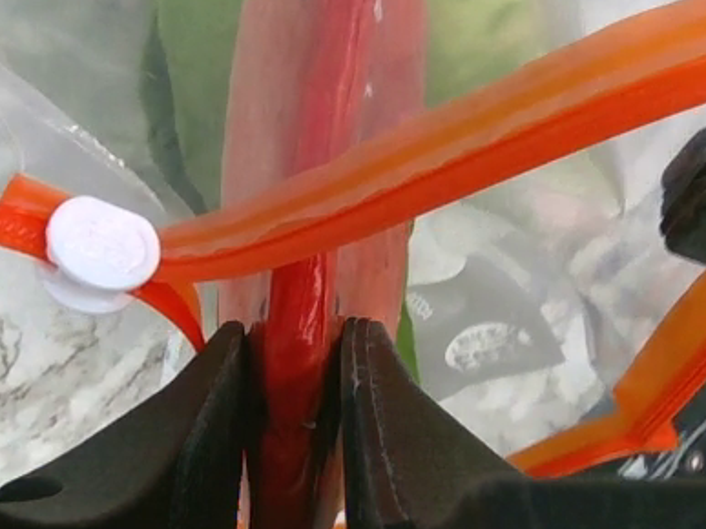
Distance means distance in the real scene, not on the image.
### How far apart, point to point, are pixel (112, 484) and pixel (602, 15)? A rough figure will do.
Estimated: 38 cm.

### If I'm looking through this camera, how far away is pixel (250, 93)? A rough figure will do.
16 cm from the camera.

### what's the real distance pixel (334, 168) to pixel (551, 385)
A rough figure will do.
They're about 33 cm apart.

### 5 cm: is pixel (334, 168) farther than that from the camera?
Yes

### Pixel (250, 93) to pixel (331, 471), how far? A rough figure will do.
7 cm or so.

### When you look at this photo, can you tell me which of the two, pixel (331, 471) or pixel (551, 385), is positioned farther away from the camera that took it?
Pixel (551, 385) is further.

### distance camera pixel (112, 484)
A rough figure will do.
It's 7 cm away.

